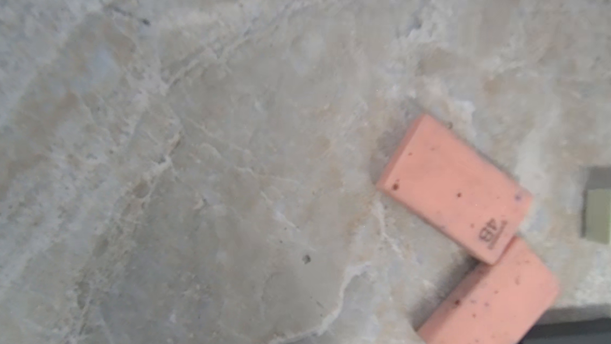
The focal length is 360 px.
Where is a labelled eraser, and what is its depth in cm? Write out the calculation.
Position in the image: (436, 175)
Edge pixels: (398, 147), (516, 231)
Apparent size = √((516 - 398)² + (231 - 147)²) = 145 px
Physical size ≈ 4.6 cm
Distance from the camera = focal length · physical size / apparent size = 360 · 4.6 / 145 = 11.4 cm
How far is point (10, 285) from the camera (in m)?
0.10
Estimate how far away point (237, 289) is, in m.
0.11
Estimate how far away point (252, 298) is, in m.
0.11
